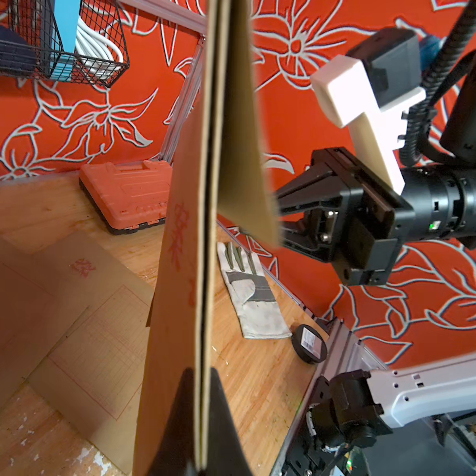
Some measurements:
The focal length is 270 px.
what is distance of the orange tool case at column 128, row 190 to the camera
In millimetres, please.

The depth is 641 millimetres.

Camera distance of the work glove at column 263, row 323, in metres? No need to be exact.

Maybe 0.61 metres.

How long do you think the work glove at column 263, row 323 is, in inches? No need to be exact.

I'd guess 10 inches.

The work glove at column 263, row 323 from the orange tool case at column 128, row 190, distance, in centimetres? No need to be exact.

43 centimetres or so.

